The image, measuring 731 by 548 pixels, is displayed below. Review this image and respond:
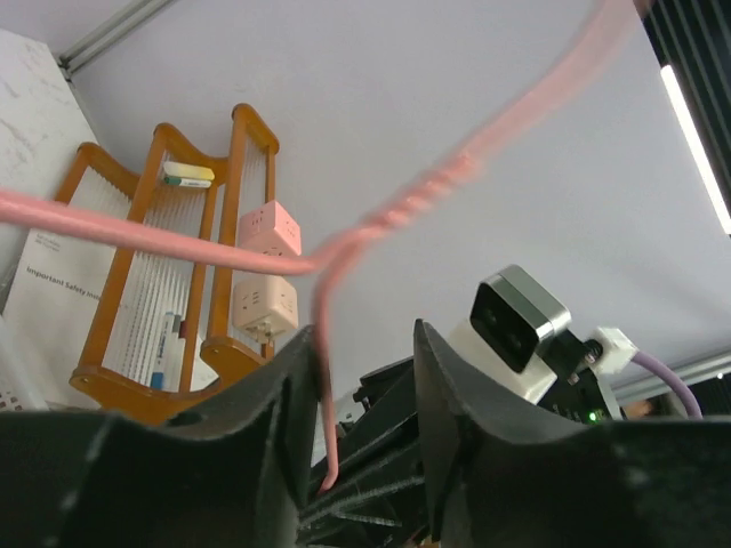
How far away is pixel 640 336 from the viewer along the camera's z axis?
78.0cm

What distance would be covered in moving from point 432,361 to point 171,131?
2.601 feet

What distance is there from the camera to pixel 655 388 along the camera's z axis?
77.5cm

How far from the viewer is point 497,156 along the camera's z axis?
30.21 inches

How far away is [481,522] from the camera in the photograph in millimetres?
66

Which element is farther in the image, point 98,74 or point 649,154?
point 98,74

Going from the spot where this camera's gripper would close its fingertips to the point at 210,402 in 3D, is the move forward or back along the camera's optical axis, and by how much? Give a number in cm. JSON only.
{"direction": "back", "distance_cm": 6.6}

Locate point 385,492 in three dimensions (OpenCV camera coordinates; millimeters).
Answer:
(6, 99, 203)

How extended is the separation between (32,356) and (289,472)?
58.7 centimetres

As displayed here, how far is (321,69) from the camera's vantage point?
799 millimetres

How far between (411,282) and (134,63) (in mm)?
689

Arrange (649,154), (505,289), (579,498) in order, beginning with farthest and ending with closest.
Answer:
1. (649,154)
2. (505,289)
3. (579,498)

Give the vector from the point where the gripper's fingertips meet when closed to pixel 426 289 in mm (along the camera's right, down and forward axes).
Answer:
(103, 7, 688)

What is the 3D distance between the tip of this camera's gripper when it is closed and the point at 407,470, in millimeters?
93

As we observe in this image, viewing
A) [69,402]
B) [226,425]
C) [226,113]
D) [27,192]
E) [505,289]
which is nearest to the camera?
[226,425]

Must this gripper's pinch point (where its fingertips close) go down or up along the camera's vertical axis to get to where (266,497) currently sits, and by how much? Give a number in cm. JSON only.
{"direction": "down", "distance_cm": 1.7}

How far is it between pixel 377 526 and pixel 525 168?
26.50 inches

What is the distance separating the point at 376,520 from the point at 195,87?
34.14 inches

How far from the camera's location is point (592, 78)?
0.714m

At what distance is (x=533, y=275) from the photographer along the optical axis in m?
0.793

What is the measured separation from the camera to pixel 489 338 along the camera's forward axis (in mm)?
236

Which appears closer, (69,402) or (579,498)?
(579,498)

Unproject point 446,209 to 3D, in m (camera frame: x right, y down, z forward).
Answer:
(0.132, -0.119, 0.802)

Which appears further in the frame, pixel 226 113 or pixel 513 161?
pixel 226 113

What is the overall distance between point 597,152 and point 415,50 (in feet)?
1.152

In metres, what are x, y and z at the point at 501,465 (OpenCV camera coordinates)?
(0.015, 0.021, 0.050)

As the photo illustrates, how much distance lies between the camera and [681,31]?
2368 mm
